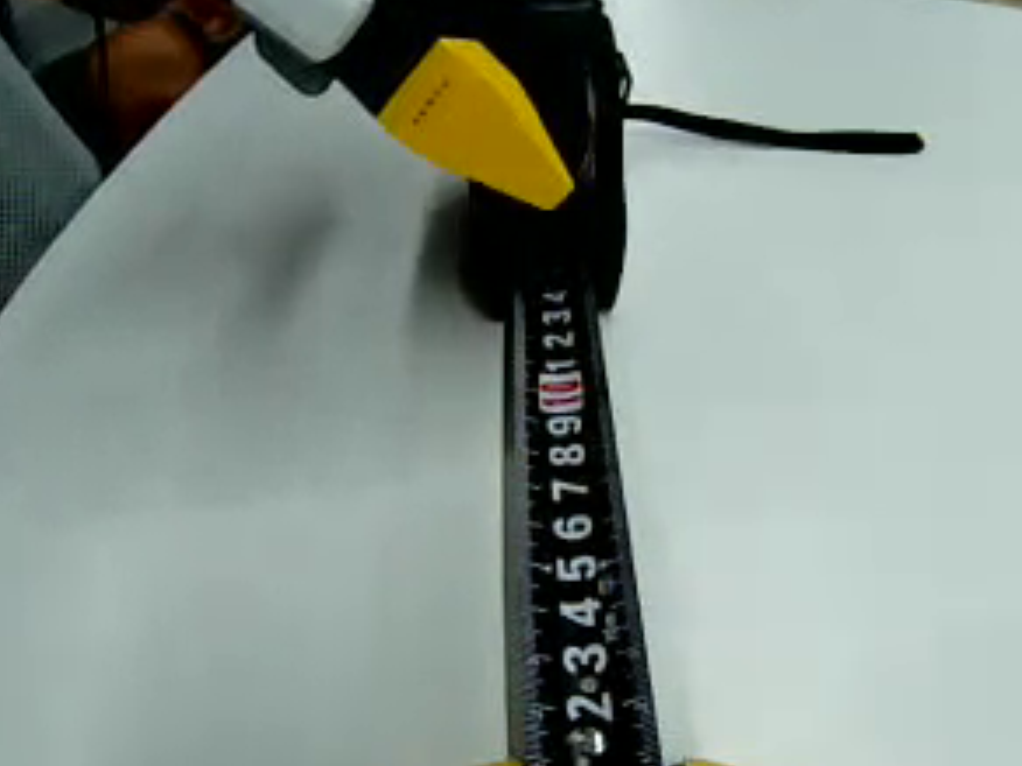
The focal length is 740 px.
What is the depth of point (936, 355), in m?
0.210
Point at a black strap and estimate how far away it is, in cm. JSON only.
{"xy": [869, 141], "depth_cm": 30.0}
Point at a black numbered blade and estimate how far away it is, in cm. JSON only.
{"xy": [582, 708], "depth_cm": 11.9}
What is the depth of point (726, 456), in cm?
18.4
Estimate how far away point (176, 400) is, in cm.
20.1
